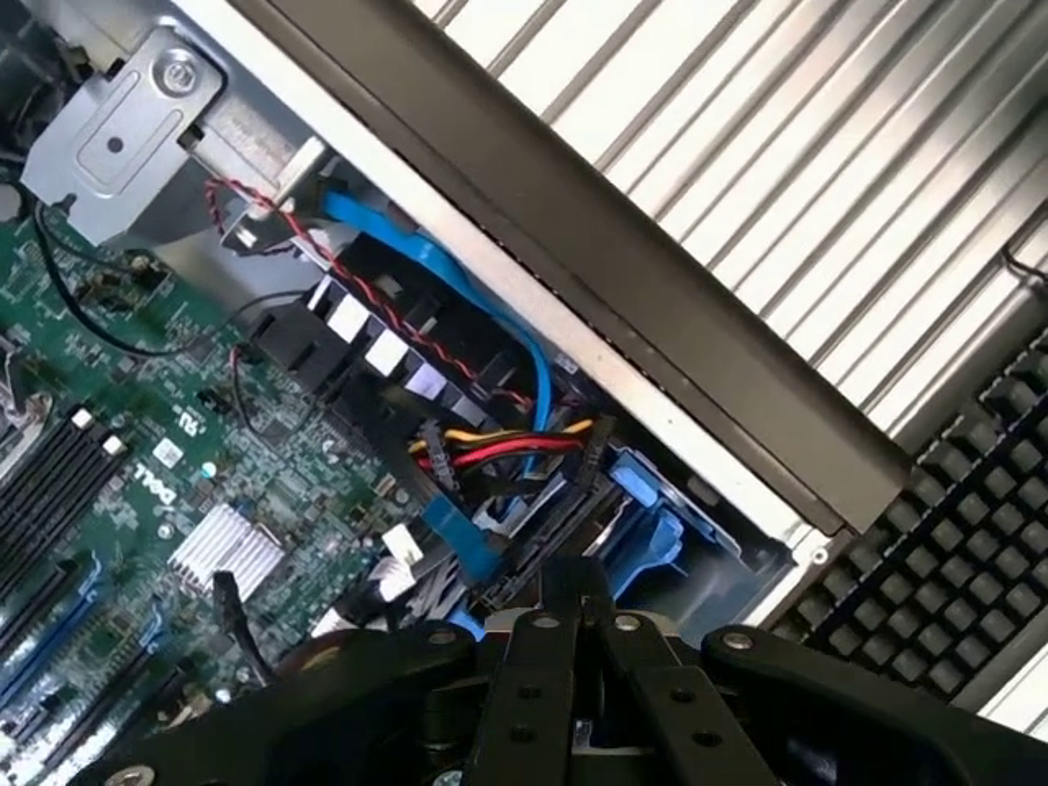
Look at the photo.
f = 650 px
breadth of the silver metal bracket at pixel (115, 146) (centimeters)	5
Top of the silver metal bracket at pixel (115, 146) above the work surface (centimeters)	10
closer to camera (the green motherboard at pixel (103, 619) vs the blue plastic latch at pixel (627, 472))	blue plastic latch
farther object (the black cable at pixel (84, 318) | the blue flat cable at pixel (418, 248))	black cable
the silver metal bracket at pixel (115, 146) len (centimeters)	8
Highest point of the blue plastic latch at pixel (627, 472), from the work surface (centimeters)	17
